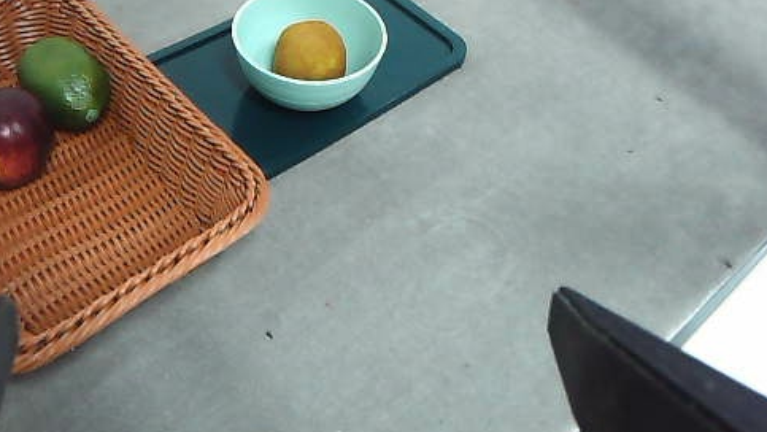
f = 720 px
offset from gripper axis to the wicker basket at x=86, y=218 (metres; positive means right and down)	-0.138, 0.152
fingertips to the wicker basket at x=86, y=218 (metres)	0.395
